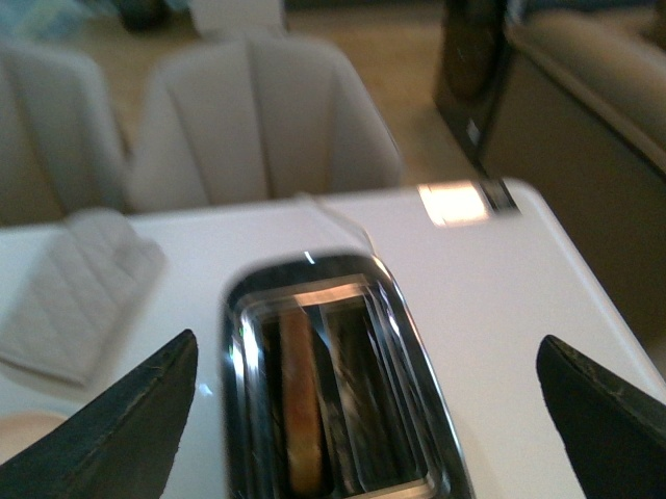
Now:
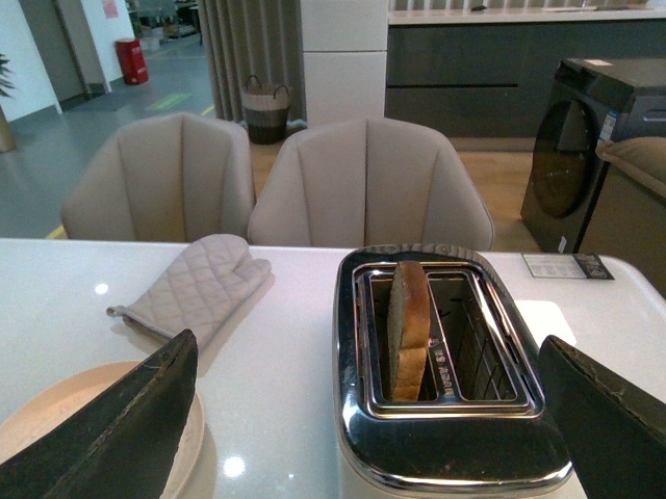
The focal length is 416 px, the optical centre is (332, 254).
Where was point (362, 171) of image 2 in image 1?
[252, 105]
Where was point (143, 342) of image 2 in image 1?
[20, 376]
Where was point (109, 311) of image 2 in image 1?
out of view
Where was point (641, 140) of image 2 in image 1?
[548, 20]
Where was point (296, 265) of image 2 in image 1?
[190, 239]
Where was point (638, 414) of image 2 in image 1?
on the gripper
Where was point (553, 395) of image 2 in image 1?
on the gripper
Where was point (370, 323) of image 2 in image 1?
[260, 395]
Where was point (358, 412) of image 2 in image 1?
out of view
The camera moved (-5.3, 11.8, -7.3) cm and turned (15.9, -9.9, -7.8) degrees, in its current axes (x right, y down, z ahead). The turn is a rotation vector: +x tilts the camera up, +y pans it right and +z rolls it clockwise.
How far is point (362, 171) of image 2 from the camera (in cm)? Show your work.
In image 1: (252, 105)
Lens distortion: small
With the camera's turn undone = (252, 105) rotated by (-15.9, 9.9, 7.8) degrees = (339, 223)
Parallax in y = 223 - 171 = 52 px
Pixels from centre = 223 - 254 = -31 px
Depth = (focal length * move down - pixels from centre * move ahead) / parallax = (416 * 11.8 - (-31) * (-7.3)) / 52 = (4908.8 - 226.3) / 52 = 4682.5 / 52 = 90.0 cm
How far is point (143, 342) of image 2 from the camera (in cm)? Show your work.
In image 1: (20, 376)
Lens distortion: small
With the camera's turn undone = (20, 376) rotated by (-15.9, 9.9, 7.8) degrees = (74, 452)
Parallax in y = 452 - 342 = 110 px
Pixels from centre = 452 - 254 = 198 px
Depth = (focal length * move down - pixels from centre * move ahead) / parallax = (416 * 11.8 - 198 * (-7.3)) / 110 = (4908.8 - (-1445.4)) / 110 = 6354.2 / 110 = 57.8 cm
